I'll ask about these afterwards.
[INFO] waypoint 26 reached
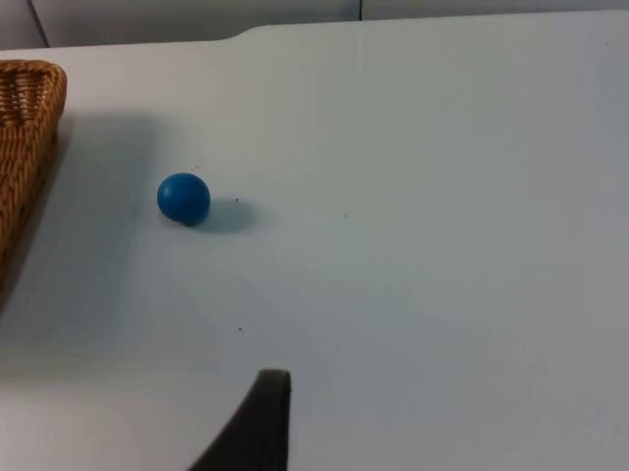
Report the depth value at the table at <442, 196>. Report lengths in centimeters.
53 cm.
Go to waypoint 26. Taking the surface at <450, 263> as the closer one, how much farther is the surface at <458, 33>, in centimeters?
24 cm.
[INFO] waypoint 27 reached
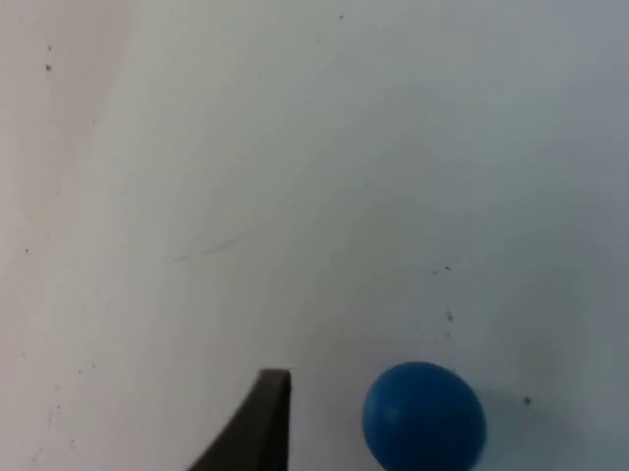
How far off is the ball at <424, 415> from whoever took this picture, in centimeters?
21 cm.
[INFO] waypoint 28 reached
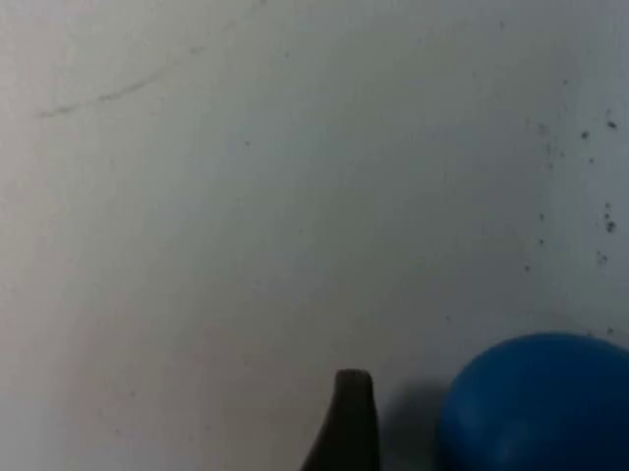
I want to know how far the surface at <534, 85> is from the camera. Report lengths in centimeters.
13 cm.
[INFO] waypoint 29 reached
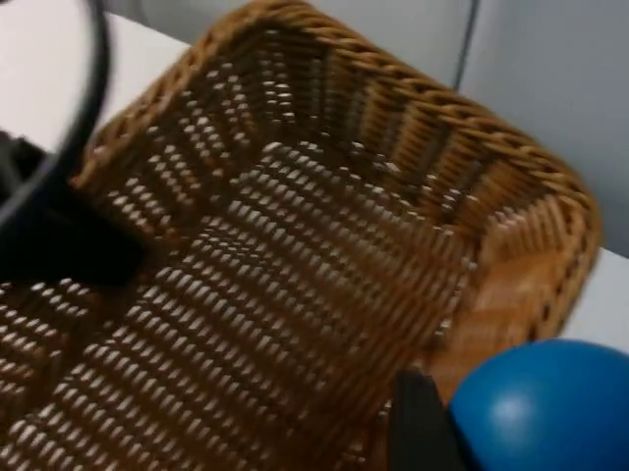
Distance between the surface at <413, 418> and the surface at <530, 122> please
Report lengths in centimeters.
50 cm.
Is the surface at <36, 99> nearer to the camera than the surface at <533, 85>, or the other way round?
The surface at <533, 85>.
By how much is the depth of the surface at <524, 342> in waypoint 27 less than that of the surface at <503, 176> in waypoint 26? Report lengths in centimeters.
31 cm.
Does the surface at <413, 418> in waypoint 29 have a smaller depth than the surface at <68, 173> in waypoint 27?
Yes.
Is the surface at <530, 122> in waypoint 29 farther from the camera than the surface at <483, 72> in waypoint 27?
Yes.
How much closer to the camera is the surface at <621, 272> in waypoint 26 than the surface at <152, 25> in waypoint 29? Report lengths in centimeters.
26 cm.
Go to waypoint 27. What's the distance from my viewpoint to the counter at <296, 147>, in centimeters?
27 cm.
